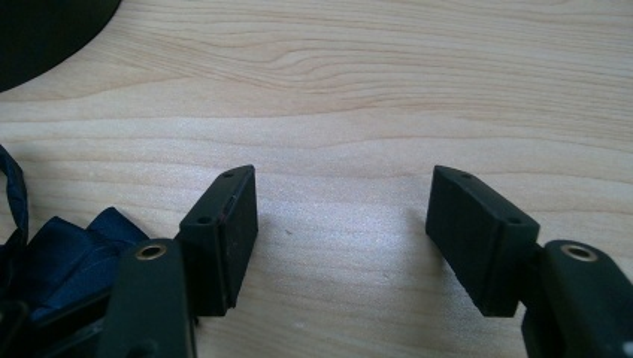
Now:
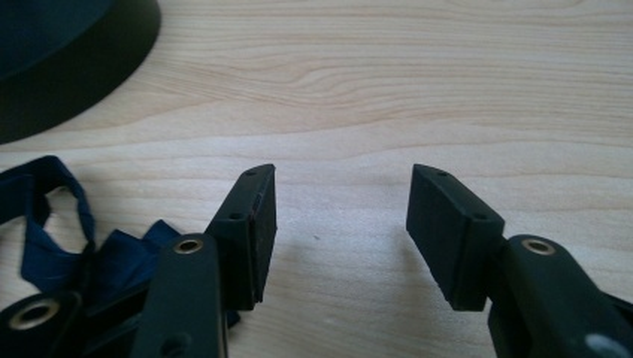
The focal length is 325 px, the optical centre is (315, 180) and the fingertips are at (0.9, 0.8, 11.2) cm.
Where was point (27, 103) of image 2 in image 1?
out of view
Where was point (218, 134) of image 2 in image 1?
[184, 115]
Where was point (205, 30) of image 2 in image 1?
[175, 0]
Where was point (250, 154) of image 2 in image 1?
[218, 138]
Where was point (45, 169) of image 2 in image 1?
out of view
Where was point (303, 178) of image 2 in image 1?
[277, 167]
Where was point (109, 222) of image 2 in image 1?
[49, 208]
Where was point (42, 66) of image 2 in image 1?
out of view
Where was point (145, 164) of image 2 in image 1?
[98, 144]
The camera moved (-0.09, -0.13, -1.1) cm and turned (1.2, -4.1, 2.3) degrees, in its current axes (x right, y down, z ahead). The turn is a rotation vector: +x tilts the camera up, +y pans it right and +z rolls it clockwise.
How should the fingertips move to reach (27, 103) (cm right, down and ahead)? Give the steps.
Same point in image 1: out of view, so can't triangulate
Depth: about 14.2 cm
Right of the camera = (x - centre x) * depth / focal length = (27 - 315) * 14.2 / 325 = -12.6 cm
Down from the camera = (y - centre y) * depth / focal length = (103 - 180) * 14.2 / 325 = -3.4 cm
From the fingertips = (right, down, depth) - fingertips = (-12.6, -3.4, 14.2) - (0.9, 0.8, 11.2) = (-13.5, -4.2, 3.0) cm
Is that point where the fingertips would close? no
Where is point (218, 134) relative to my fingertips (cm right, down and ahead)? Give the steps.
Same point in image 1: (184, 115)
Lens distortion: small
With the camera's turn undone = (184, 115) rotated by (-1.2, 4.1, -2.3) degrees = (208, 128)
Disparity in x = 208 - 218 = -10 px
Pixels from centre = 208 - 315 = -107 px
Depth = (focal length * move right - pixels from centre * move ahead) / disparity = (325 * (-0.09) - (-107) * (-1.1)) / (-10) = (-29.25 - 117.7) / (-10) = -146.95 / (-10) = 14.7 cm
Right of the camera = (x - centre x) * depth / focal length = (218 - 315) * 14.7 / 325 = -4.4 cm
Down from the camera = (y - centre y) * depth / focal length = (134 - 180) * 14.7 / 325 = -2.1 cm
From the fingertips = (right, down, depth) - fingertips = (-4.4, -2.1, 14.7) - (0.9, 0.8, 11.2) = (-5.3, -2.9, 3.5) cm
Is that point where the fingertips would close? no
